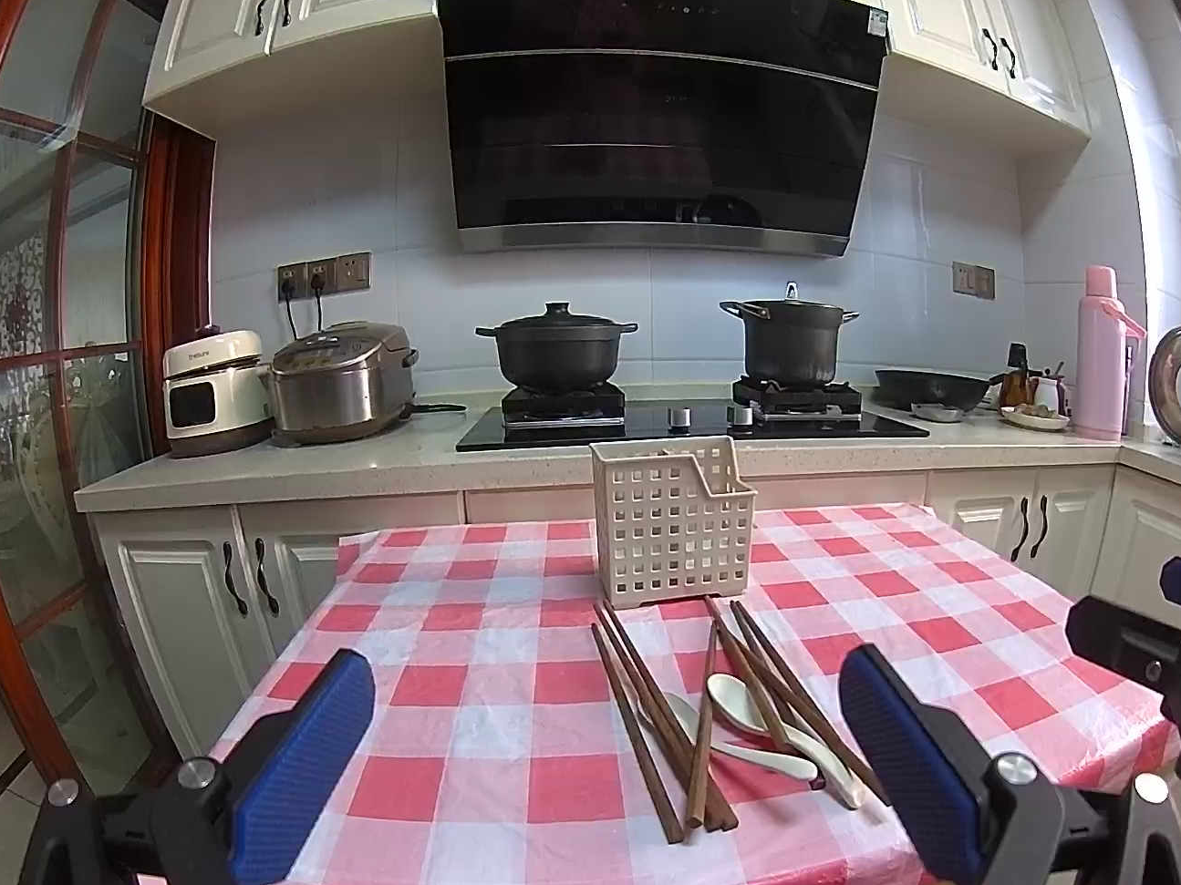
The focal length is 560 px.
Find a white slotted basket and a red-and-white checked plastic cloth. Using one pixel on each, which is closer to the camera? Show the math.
White slotted basket: pixel (673, 502), depth ≈ 51.4 cm
Red-and-white checked plastic cloth: pixel (485, 836), depth ≈ 27.1 cm
Compare the depths: 27.1 < 51.4
Closer: red-and-white checked plastic cloth
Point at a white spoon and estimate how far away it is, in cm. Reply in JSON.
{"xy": [729, 692], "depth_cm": 37.5}
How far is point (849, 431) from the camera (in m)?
0.881
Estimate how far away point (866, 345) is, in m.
1.365
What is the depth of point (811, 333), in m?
0.976
